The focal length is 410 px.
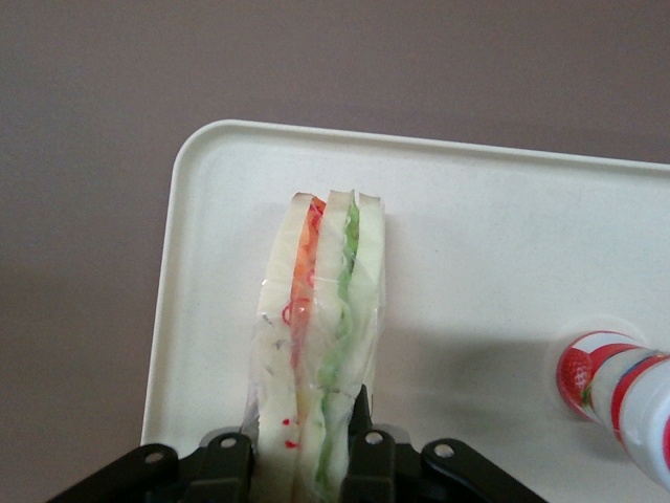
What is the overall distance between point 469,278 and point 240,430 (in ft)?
0.509

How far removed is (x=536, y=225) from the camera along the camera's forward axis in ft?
0.742

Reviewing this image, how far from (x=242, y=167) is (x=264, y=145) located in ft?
0.060

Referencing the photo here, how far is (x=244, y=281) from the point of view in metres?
0.242

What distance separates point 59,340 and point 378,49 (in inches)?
10.49

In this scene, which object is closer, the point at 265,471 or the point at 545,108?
the point at 265,471

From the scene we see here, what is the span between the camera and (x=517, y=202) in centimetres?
22.7

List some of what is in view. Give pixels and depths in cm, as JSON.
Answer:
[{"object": "sandwich", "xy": [304, 467], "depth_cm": 11.5}, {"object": "tray", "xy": [482, 241], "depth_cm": 22.9}]

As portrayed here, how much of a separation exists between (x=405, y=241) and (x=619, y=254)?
11.7 centimetres

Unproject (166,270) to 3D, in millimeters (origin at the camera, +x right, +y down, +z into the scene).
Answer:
(-100, 8, 237)

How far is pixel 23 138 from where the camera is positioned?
0.258 metres

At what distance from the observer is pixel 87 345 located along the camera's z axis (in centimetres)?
25.5

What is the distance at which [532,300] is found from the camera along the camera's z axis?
226 millimetres

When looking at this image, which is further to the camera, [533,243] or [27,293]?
[27,293]

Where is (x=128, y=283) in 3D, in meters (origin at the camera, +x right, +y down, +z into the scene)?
(-0.131, 0.016, 0.252)

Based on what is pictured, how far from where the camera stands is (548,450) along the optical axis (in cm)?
22.6

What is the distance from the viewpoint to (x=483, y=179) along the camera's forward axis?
229mm

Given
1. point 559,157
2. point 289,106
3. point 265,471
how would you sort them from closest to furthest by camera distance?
point 265,471 < point 559,157 < point 289,106
